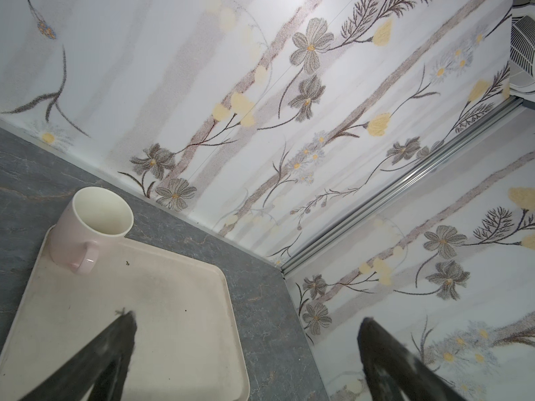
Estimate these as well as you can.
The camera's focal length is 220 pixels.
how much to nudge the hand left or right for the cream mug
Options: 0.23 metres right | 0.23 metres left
0.23 metres left

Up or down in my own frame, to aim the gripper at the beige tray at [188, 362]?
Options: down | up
down

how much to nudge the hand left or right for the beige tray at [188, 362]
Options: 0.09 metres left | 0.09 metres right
0.09 metres left

